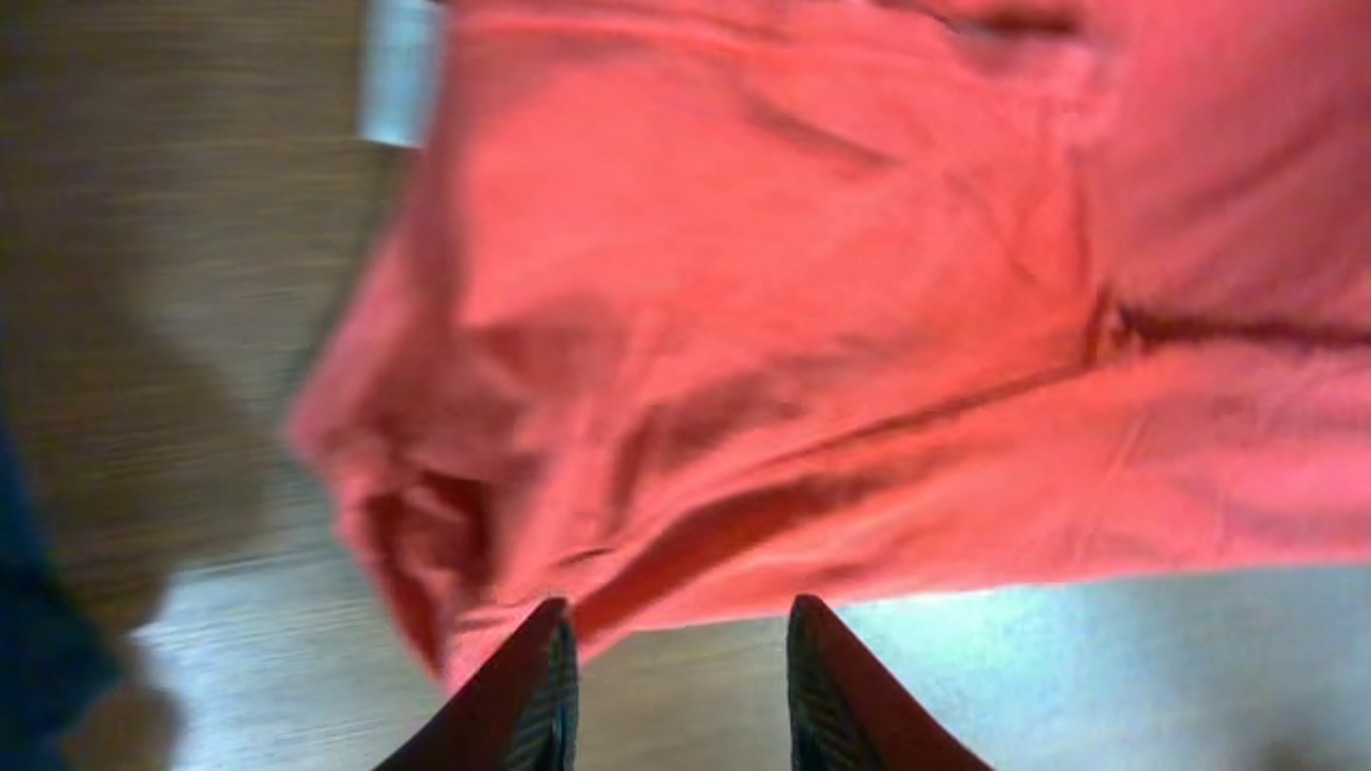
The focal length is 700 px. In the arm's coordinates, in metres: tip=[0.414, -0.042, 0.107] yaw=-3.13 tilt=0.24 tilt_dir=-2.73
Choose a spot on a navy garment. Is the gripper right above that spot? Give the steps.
Navy garment: at (54, 660)
Going straight down, the gripper lands at: (596, 362)
Gap right in the image: about -0.143 m
Gap up in the image: about -0.064 m
Image right, in the arm's axes = (cos(yaw), sin(yaw)) = (cos(-3.13), sin(-3.13)) = (-1.000, -0.012)
Image up, in the arm's axes = (-sin(yaw), cos(yaw)) = (0.012, -1.000)
Move = gap right * image right + gap up * image up = -0.143 * (-1.000, -0.012) + (-0.064) * (0.012, -1.000) = (0.142, 0.066) m
New position = tip + move = (0.414, -0.042) + (0.142, 0.066) = (0.556, 0.024) m
Length of the move = sqrt(0.142^2 + 0.066^2) = 0.157 m
Lined up (within 0.02 m)? 0.157 >= 0.02, so no
